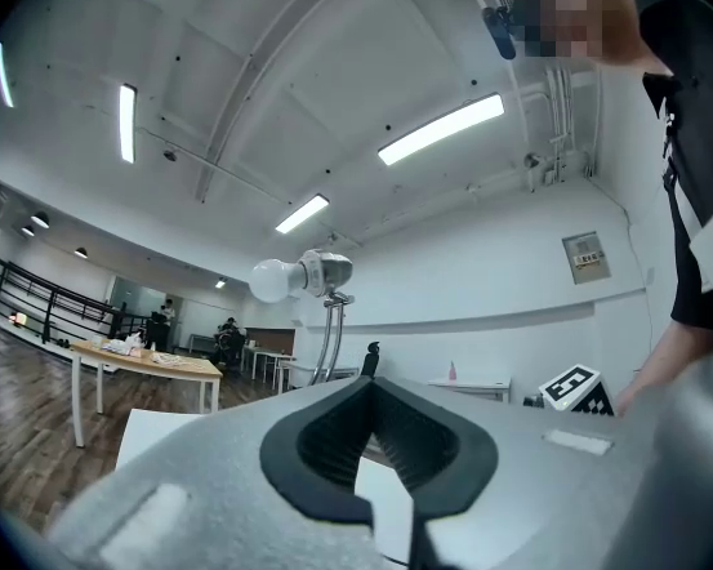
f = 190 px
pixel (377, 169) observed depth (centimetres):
236.2
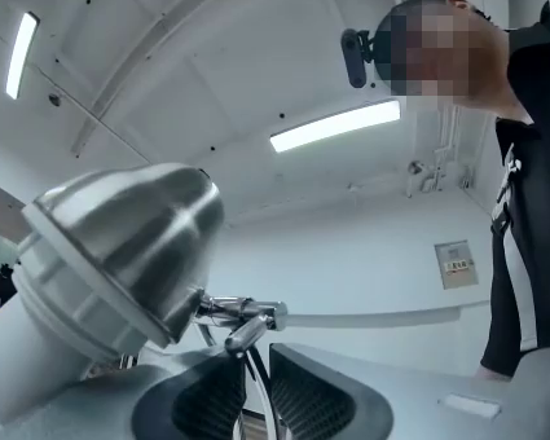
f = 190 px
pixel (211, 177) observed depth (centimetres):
297.9
